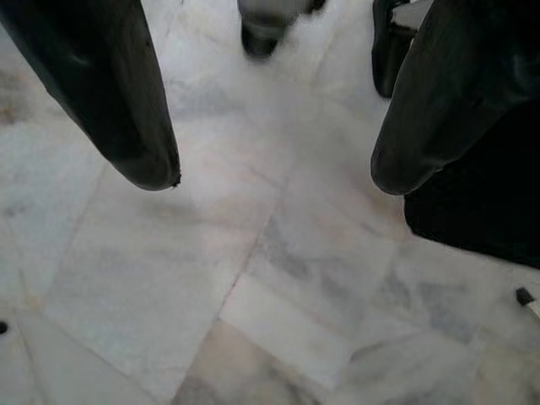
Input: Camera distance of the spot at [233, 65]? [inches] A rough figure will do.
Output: About 24 in from the camera.
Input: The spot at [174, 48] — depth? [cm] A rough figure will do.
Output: Its depth is about 59 cm.
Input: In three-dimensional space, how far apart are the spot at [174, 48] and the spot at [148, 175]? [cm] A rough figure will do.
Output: Close to 59 cm.
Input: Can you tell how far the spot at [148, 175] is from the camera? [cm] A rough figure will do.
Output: Looks like 9 cm.
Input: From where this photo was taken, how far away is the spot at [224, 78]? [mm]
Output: 611 mm or so.
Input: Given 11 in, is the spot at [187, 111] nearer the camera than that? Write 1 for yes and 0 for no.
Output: 0
